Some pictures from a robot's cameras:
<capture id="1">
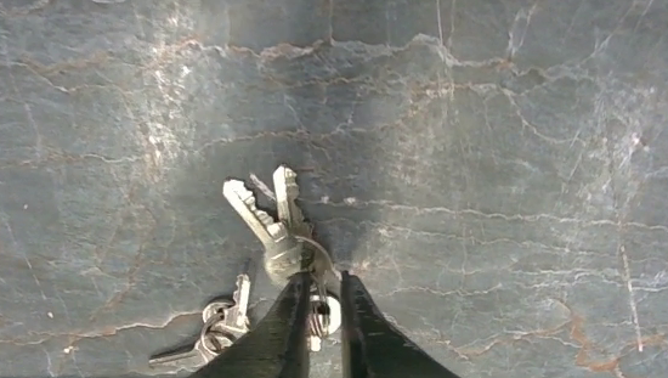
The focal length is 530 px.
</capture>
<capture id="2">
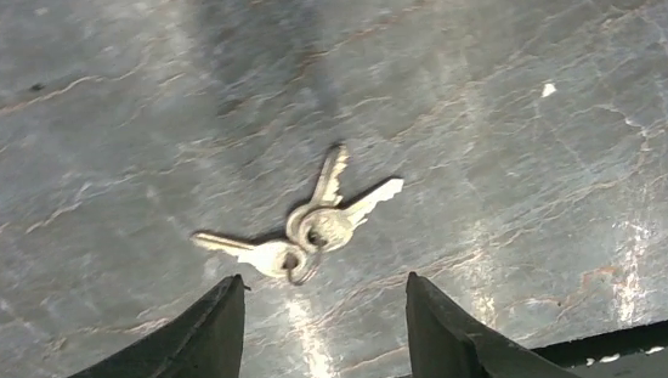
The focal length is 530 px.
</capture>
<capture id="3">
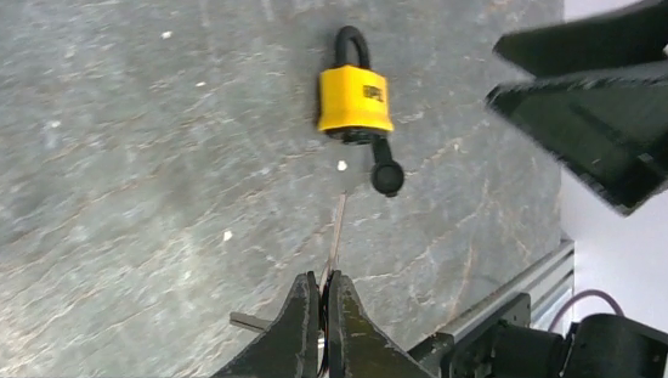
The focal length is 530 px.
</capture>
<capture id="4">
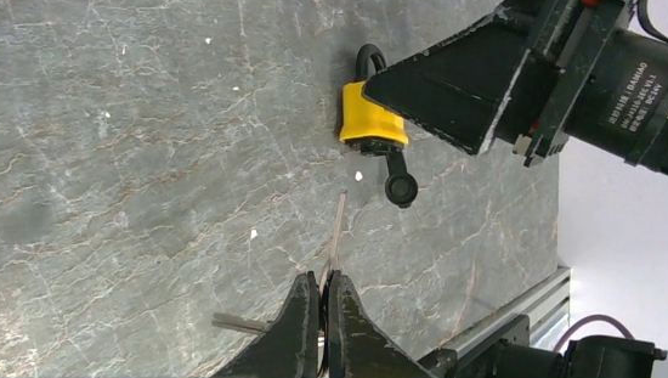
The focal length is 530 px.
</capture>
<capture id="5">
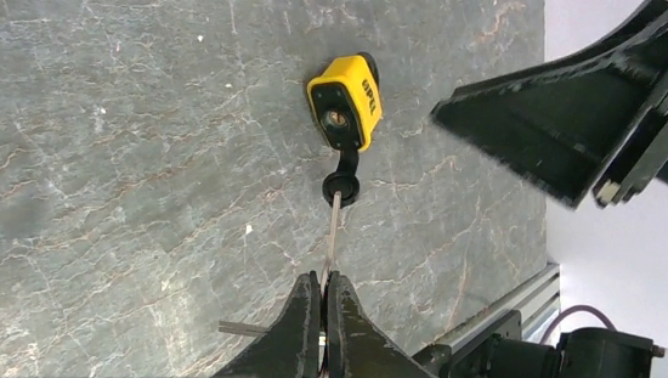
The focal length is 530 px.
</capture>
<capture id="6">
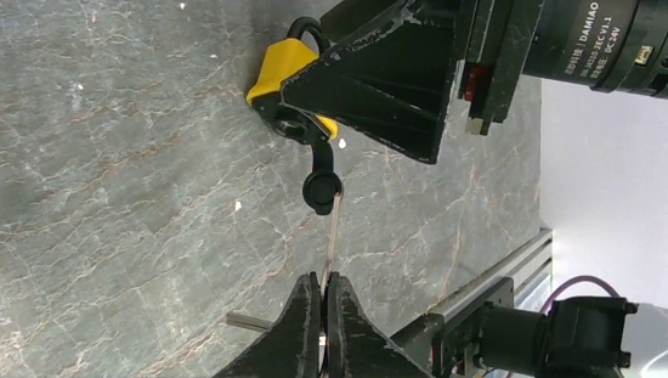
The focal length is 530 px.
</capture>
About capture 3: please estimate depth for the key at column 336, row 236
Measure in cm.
33cm
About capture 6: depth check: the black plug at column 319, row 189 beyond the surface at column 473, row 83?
yes
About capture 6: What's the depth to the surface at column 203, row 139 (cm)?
25cm
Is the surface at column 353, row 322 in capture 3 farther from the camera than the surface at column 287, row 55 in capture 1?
no
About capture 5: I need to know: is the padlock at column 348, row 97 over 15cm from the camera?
yes
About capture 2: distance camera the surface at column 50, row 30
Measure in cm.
14cm
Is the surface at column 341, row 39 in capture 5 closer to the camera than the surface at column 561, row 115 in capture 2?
no
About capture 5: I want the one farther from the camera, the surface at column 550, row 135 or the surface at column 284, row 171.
the surface at column 284, row 171
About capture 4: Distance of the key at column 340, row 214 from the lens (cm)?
33cm
